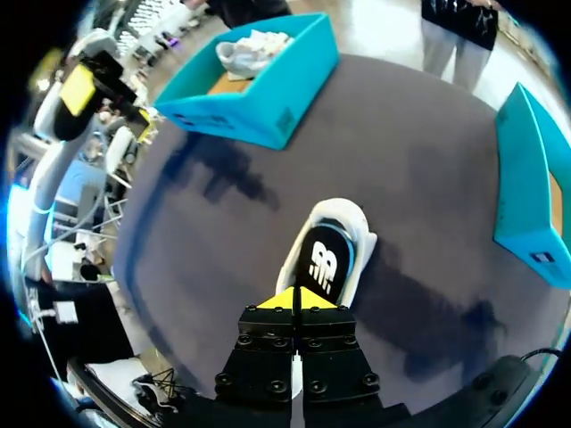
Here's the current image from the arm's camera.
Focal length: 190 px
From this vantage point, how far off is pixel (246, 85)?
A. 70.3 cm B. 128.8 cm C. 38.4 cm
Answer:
C. 38.4 cm
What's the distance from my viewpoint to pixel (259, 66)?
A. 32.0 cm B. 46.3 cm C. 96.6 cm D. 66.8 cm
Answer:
A. 32.0 cm
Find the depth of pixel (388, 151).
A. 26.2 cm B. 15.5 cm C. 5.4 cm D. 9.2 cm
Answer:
A. 26.2 cm
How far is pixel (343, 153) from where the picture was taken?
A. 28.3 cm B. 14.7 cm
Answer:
A. 28.3 cm
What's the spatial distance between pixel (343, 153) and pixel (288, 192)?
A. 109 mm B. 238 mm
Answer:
A. 109 mm
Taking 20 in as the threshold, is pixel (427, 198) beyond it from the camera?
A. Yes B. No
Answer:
B. No
